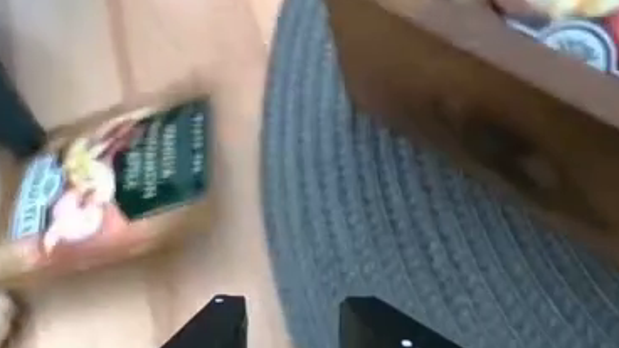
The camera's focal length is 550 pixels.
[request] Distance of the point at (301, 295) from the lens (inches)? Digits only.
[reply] 5.5
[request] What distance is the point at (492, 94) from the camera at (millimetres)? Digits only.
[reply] 116
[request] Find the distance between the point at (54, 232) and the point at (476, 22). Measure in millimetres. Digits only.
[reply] 130
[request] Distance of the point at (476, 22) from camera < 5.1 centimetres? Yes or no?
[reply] no
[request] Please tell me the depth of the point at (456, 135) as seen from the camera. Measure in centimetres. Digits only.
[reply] 13.7
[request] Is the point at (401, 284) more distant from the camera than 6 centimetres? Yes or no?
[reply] yes
